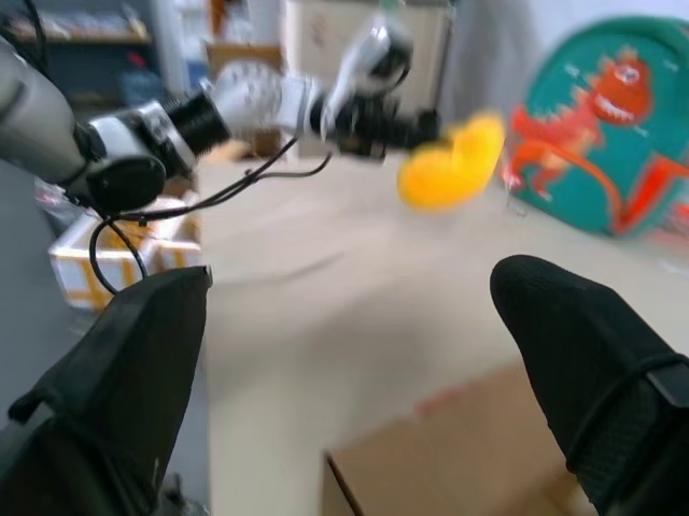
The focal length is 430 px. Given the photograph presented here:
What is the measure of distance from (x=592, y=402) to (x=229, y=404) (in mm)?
289

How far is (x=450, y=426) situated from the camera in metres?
0.236

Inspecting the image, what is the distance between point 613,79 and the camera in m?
0.546

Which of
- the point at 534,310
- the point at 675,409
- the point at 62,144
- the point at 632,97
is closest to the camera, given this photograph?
the point at 675,409

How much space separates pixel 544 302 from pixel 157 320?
0.070m

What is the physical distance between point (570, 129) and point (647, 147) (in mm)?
107

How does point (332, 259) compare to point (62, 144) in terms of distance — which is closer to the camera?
point (62, 144)

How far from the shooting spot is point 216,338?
0.374 meters

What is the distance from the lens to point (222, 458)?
0.279 metres

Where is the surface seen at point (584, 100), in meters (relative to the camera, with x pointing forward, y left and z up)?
(0.578, -0.347, 0.220)

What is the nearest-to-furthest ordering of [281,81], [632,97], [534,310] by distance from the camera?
[534,310], [281,81], [632,97]

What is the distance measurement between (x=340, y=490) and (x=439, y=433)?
0.062m

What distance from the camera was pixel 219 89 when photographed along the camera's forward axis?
15.22 inches

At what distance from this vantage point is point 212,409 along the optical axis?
31.1cm

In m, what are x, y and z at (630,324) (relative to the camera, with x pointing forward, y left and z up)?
(0.066, -0.047, -0.010)

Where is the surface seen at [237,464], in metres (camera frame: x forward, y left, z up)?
(0.276, 0.064, -0.136)

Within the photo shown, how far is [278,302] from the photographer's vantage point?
0.419 metres

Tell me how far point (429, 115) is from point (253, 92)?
161 mm

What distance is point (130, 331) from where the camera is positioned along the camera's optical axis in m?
0.065

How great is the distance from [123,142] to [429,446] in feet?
1.052

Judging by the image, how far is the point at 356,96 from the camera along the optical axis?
0.376m

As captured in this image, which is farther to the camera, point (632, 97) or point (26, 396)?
point (632, 97)

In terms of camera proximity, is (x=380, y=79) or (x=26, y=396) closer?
(x=26, y=396)
